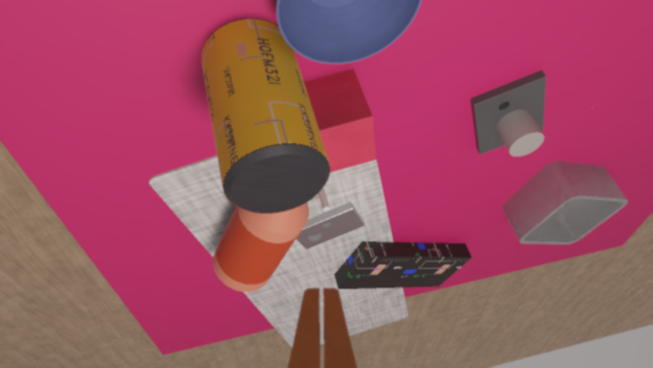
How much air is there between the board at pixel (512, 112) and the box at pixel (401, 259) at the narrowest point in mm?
Approx. 177 millimeters
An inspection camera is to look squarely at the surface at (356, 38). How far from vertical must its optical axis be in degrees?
Approx. 59 deg
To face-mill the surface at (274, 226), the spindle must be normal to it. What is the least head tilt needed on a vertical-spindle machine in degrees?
Approx. 36 deg
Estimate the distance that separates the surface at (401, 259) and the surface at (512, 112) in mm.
Approx. 244 millimeters
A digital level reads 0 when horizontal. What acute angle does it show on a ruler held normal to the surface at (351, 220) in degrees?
Approx. 90 deg
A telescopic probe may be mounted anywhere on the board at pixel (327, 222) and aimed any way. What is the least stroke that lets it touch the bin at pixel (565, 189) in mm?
Approx. 192 millimeters
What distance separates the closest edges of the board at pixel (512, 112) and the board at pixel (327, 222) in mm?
Approx. 144 millimeters
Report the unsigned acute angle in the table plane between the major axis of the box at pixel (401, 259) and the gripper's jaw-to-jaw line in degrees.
Approx. 25 deg
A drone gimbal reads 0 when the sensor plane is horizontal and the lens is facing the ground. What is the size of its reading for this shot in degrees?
Approx. 56 deg
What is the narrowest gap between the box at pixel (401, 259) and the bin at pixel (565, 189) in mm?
Approx. 77 millimeters
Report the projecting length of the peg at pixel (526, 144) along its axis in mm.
Approx. 30 millimeters
